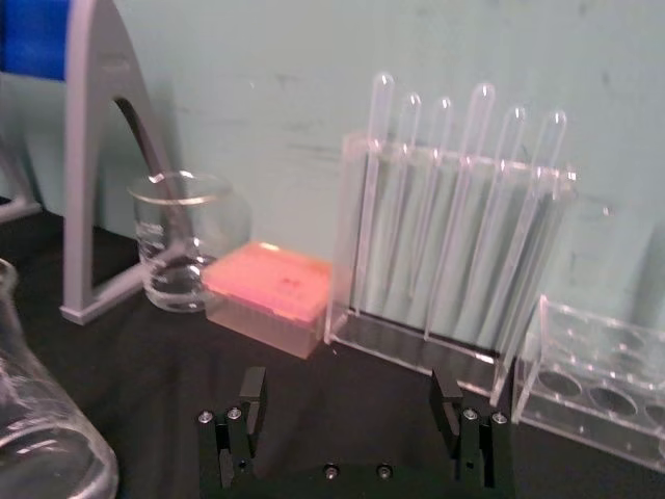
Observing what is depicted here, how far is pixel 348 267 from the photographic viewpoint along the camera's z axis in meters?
0.397

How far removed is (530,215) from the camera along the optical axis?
0.320 m

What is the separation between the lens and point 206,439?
0.132 m

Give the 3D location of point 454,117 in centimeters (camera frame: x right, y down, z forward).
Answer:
(10.0, -10.5, 32.6)

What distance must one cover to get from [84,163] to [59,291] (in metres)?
0.158

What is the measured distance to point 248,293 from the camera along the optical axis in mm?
363

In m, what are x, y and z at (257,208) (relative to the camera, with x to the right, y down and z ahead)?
(-0.079, -0.045, 0.444)

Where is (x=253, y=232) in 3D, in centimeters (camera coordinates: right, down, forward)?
(-8.6, -1.9, 45.8)

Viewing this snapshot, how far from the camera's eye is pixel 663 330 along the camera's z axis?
12.70 inches

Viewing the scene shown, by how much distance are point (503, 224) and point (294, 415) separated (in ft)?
0.742

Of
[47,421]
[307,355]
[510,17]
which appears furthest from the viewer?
[307,355]

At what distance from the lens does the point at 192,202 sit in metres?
0.357

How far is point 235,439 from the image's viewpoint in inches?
5.12

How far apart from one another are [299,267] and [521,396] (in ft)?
0.718

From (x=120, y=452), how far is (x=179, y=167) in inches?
12.03

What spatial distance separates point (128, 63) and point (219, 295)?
22.0 cm

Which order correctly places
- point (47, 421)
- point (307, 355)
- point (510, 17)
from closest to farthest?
point (47, 421)
point (510, 17)
point (307, 355)

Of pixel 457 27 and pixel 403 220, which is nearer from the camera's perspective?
pixel 457 27

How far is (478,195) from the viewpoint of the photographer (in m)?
0.338

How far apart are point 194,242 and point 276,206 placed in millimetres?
95

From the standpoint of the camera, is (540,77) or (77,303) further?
(77,303)

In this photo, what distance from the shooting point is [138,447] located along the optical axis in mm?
272

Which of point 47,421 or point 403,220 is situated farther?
point 403,220
